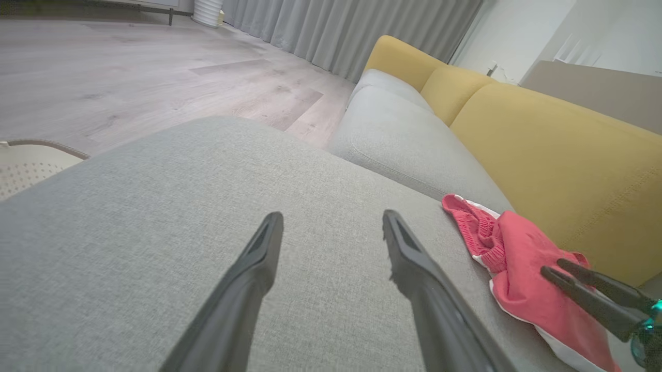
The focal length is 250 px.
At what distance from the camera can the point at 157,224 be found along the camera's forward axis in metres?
0.204

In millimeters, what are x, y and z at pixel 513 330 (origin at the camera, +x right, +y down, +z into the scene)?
(187, 137, 252)

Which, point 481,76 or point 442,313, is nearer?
point 442,313

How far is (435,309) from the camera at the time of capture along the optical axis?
0.211 feet

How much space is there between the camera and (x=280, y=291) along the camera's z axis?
7.69 inches

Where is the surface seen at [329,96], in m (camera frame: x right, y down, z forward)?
(-0.018, -0.922, 2.306)

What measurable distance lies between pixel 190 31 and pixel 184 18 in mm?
569

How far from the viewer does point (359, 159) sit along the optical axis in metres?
0.616

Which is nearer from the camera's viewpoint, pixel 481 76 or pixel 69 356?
pixel 69 356

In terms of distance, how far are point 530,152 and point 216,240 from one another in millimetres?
987

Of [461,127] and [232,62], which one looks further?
[232,62]

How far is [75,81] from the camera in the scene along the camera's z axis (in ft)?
3.099

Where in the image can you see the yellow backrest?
(548, 154)

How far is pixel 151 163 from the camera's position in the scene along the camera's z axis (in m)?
0.264

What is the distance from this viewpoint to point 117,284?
0.160m

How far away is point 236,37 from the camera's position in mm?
2813

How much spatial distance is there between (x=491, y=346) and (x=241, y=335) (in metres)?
0.058

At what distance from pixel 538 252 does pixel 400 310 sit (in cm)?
18.0
